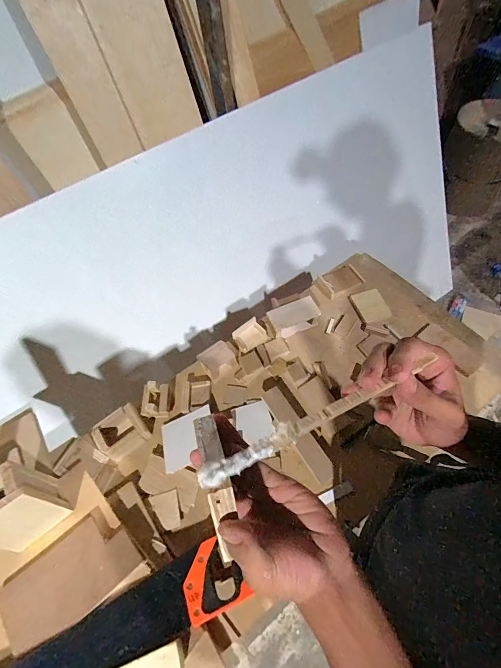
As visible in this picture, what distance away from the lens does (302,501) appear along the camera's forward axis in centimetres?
28.1

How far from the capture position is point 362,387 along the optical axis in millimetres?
254

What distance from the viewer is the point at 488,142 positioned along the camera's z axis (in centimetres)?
184.4

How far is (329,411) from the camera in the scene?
242 mm

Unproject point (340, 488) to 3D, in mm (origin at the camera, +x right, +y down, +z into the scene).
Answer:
(189, 324, 684)

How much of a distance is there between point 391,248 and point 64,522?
186.5 centimetres

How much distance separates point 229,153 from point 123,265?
530 mm

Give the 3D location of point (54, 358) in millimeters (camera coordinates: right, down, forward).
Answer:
(-621, 79, 1032)

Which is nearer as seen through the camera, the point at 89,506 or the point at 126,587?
the point at 126,587

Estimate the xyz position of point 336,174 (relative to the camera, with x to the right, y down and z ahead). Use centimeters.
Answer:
(38.6, -72.1, 146.6)

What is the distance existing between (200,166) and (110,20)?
40.8 cm

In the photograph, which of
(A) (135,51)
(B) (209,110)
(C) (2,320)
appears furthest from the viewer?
(B) (209,110)

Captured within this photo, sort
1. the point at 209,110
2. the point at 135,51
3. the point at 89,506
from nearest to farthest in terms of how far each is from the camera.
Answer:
1. the point at 89,506
2. the point at 135,51
3. the point at 209,110

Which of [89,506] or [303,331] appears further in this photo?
[303,331]

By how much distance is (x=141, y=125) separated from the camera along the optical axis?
3.073 feet

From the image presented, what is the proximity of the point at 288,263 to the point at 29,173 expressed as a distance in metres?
0.917

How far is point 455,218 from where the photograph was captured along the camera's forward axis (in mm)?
1983

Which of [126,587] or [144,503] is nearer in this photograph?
[126,587]

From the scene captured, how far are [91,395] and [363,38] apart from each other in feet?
5.451

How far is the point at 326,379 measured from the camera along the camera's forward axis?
2.597ft

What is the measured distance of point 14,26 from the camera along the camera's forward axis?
2.617 ft

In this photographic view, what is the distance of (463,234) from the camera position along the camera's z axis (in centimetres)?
200.7

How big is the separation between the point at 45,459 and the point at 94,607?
0.348 metres
